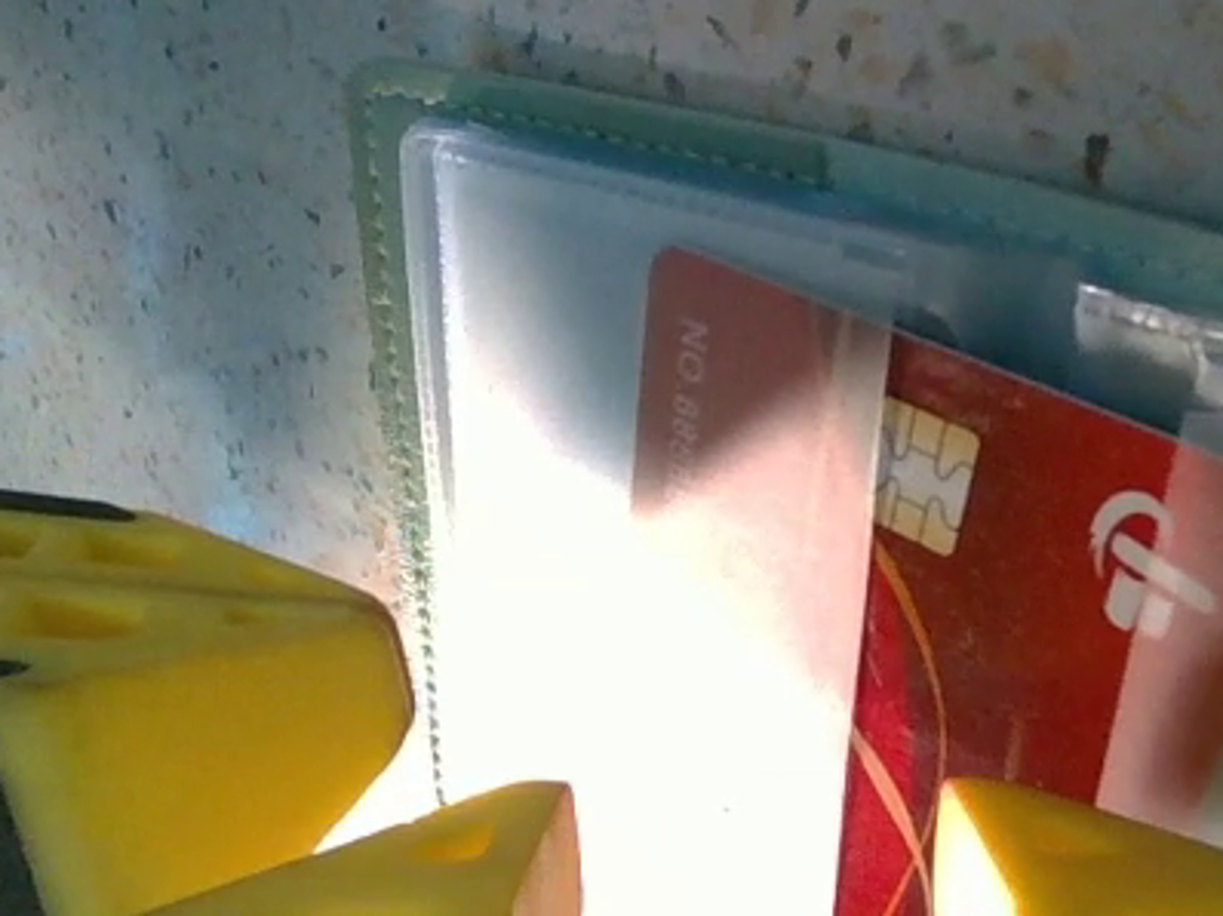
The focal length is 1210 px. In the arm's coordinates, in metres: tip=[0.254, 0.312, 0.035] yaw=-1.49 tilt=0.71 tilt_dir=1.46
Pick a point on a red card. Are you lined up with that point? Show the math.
Red card: pixel (1043, 690)
Where the gripper would land if it went straight down: (885, 735)
Error right in the image ≈ 0.015 m
Error up in the image ≈ 0.011 m
Image right, in the arm's axes = (cos(yaw), sin(yaw)) = (cos(-1.49), sin(-1.49)) = (0.081, -0.997)
Image up, in the arm's axes = (-sin(yaw), cos(yaw)) = (0.997, 0.081)
Move = error right × image right + error up × image up = 0.015 × (0.081, -0.997) + 0.011 × (0.997, 0.081) = (0.012, -0.014) m
New position = tip + move = (0.254, 0.312) + (0.012, -0.014) = (0.266, 0.298) m
Length of the move = √(0.012² + (-0.014)²) = 0.018 m
Lined up (within 0.02 m)? 0.018 < 0.02, so yes
